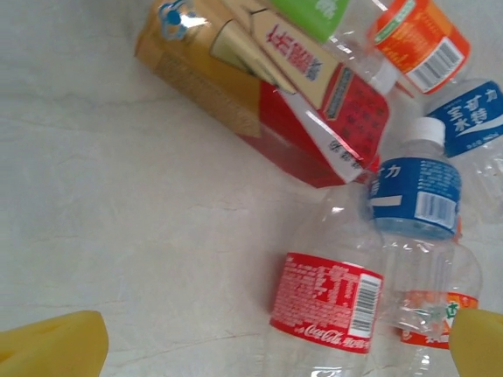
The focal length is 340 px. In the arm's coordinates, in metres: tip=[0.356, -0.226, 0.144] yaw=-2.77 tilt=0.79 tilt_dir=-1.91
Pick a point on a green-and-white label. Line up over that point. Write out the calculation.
Green-and-white label: at (316, 10)
Going straight down, the gripper lands at: (157, 282)
Error right in the picture ≈ 0.067 m
Error up in the picture ≈ 0.153 m
Picture right, in the arm's axes = (cos(yaw), sin(yaw)) = (cos(-2.77), sin(-2.77)) = (-0.932, -0.363)
Picture up, in the arm's axes = (-sin(yaw), cos(yaw)) = (0.363, -0.932)
Move = error right * picture right + error up * picture up = 0.067 * (-0.932, -0.363) + 0.153 * (0.363, -0.932) = (-0.007, -0.167) m
New position = tip + move = (0.356, -0.226) + (-0.007, -0.167) = (0.349, -0.393) m
Distance to move = sqrt((-0.007)^2 + (-0.167)^2) = 0.167 m
Lined up to begin with (within 0.02 m)? 0.167 >= 0.02, so no
